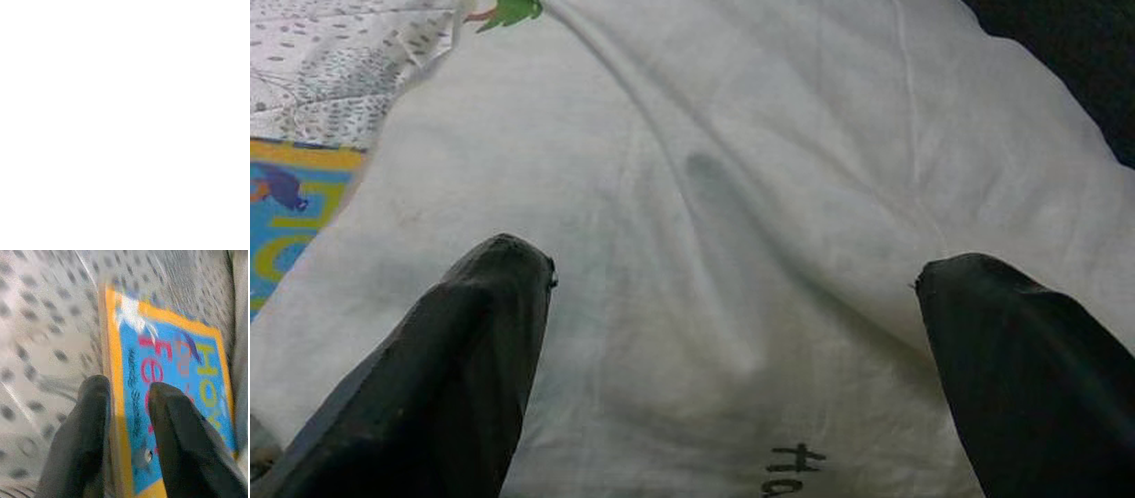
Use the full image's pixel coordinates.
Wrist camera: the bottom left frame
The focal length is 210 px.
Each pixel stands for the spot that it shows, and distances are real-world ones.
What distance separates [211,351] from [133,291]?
10.7 centimetres

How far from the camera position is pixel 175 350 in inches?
7.25

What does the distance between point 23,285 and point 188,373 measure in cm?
14.5

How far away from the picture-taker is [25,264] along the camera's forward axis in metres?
0.127

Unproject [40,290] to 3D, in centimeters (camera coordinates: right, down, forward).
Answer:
(-5.2, -5.2, 12.9)

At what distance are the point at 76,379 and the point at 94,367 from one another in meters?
0.015

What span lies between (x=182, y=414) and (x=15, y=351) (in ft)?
0.309

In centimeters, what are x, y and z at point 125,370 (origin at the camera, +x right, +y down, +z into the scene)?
(0.1, -0.3, 14.8)

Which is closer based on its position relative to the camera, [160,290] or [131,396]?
[131,396]

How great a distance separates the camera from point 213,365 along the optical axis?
0.220 metres

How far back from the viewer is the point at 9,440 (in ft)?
0.344

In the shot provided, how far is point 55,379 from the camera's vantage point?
12.4 cm

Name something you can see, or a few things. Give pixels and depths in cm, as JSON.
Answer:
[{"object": "book", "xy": [172, 369], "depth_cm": 17.6}]

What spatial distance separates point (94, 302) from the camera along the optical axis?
5.91 inches

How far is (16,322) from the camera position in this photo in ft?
0.386

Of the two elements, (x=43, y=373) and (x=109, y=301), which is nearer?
(x=43, y=373)

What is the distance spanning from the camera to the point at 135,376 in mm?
151

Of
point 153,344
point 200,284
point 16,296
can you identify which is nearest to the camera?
point 16,296
